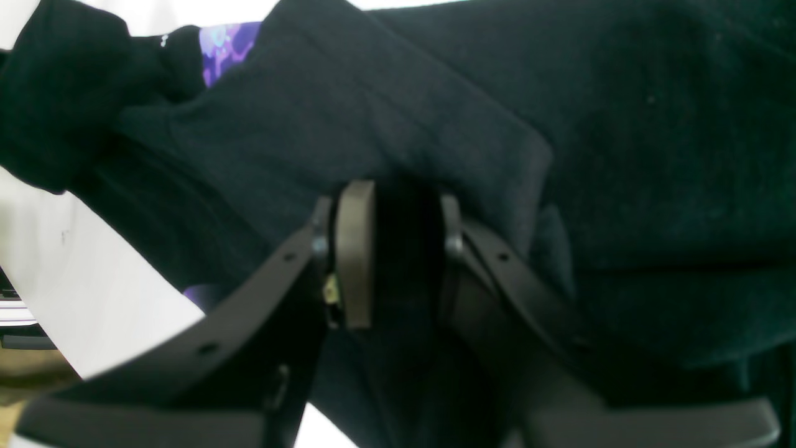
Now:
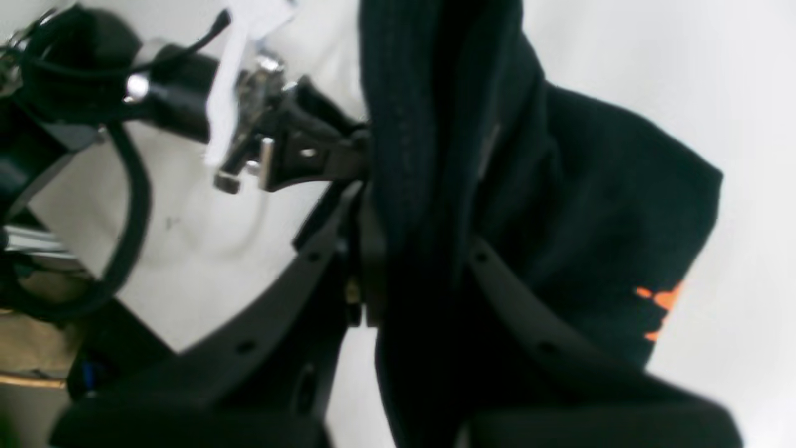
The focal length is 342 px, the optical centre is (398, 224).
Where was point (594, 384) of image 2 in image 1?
on the gripper
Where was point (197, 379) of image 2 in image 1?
on the gripper
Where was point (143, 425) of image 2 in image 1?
on the gripper
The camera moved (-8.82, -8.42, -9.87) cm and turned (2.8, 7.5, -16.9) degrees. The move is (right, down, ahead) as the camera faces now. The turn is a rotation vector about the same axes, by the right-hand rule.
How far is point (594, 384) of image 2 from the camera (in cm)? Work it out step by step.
Same point in image 1: it moves with the camera, so can't triangulate
Depth ~ 5.0 cm
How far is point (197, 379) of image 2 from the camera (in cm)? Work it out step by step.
Same point in image 1: it moves with the camera, so can't triangulate
Depth ~ 4.9 cm
